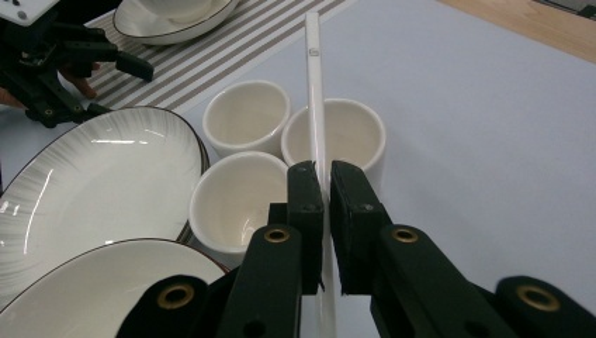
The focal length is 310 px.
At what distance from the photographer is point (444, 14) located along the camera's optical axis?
33.3cm

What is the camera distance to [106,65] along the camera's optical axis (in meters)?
0.405

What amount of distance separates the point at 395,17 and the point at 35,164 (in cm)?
39.0

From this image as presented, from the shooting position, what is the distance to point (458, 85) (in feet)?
0.905

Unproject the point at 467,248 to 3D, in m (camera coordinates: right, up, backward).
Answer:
(0.113, -0.053, -0.201)

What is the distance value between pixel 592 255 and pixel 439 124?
130 mm

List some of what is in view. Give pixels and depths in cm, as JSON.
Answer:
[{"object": "large plate", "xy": [90, 185], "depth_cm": 27.9}]

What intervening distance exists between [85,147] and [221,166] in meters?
0.179

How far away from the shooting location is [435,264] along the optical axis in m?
0.061

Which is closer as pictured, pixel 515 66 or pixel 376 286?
pixel 376 286

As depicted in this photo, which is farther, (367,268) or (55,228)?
(55,228)

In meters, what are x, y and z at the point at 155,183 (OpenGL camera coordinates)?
(-0.122, -0.013, -0.263)

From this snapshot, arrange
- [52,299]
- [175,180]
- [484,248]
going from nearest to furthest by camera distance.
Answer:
[52,299] → [484,248] → [175,180]

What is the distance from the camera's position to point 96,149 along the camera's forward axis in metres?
0.285

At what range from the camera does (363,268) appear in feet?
0.254

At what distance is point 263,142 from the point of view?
0.632ft

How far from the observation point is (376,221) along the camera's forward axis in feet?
0.245

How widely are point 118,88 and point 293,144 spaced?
11.33 inches
